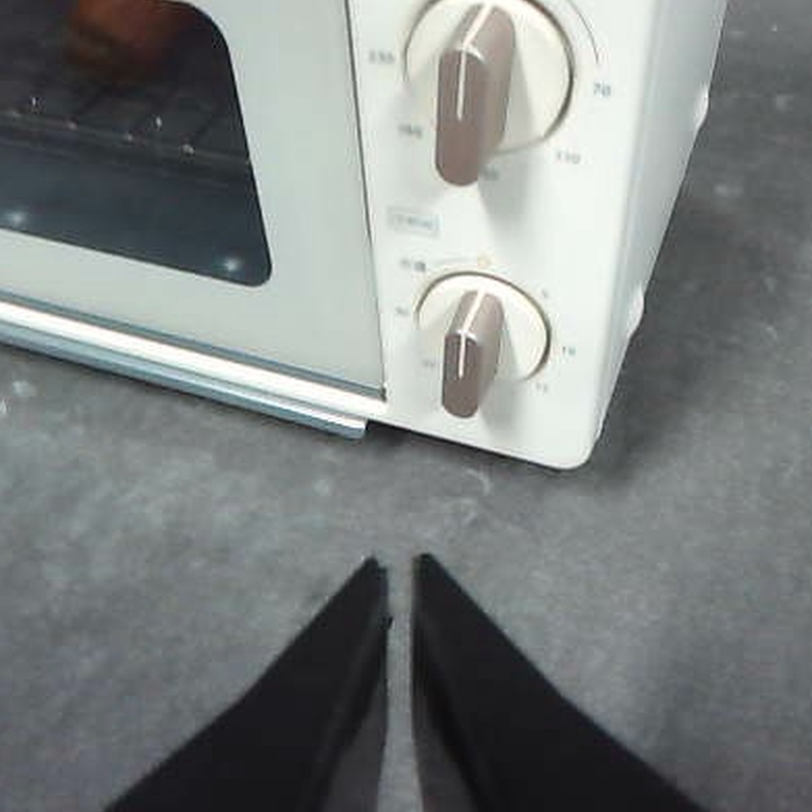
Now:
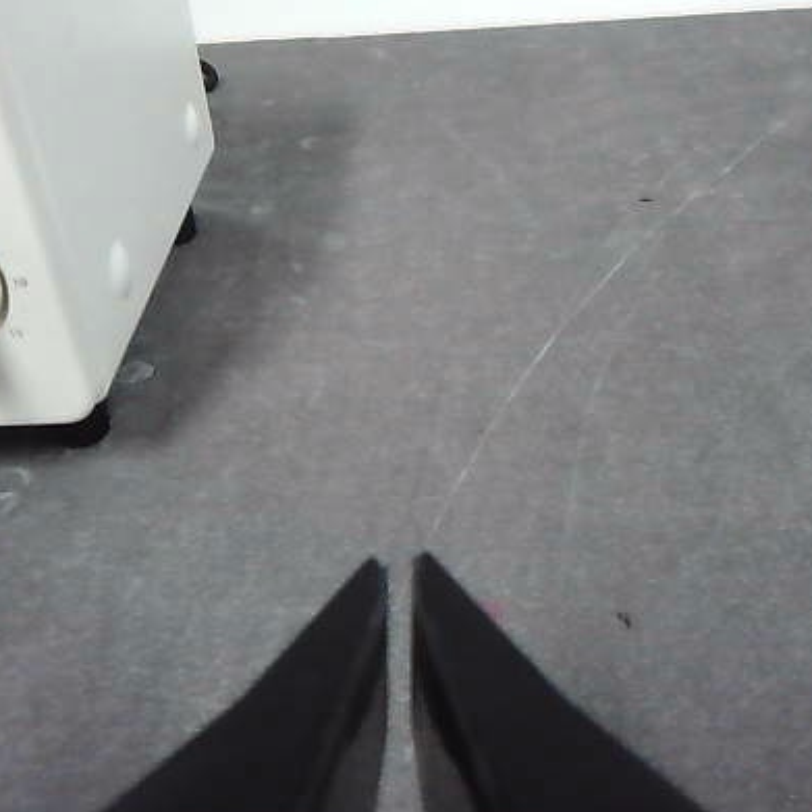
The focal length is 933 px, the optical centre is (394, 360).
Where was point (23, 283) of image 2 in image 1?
[570, 352]
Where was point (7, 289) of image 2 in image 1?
[550, 350]
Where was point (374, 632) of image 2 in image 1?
on the gripper
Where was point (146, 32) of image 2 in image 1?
[708, 26]
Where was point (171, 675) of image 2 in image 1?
hidden
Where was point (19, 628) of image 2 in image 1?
hidden
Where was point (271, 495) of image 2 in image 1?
[738, 590]
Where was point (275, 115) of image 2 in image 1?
[745, 54]
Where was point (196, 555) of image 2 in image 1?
[659, 642]
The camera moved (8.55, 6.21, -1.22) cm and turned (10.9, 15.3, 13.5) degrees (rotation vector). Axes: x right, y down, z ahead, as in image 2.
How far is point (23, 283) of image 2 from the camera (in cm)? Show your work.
Same point in image 1: (570, 352)
Lens distortion: small
With the camera's turn undone = (570, 352) rotated by (-10.9, -15.3, -13.5) degrees = (335, 518)
Disparity in x = 335 - 23 = 312 px
Pixels from centre = 335 - 394 = -59 px
Depth = (focal length * move right - pixels from centre * move ahead) / disparity = (933 * 8.55 - (-59) * (-1.22)) / 312 = (7977.15 - 71.98) / 312 = 7905.17 / 312 = 25.3 cm
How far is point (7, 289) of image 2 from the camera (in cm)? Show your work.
Same point in image 1: (550, 350)
Lens distortion: small
With the camera's turn undone = (550, 350) rotated by (-10.9, -15.3, -13.5) degrees = (316, 521)
Disparity in x = 316 - 7 = 309 px
Pixels from centre = 316 - 394 = -78 px
Depth = (focal length * move right - pixels from centre * move ahead) / disparity = (933 * 8.55 - (-78) * (-1.22)) / 309 = (7977.15 - 95.16) / 309 = 7881.99 / 309 = 25.5 cm
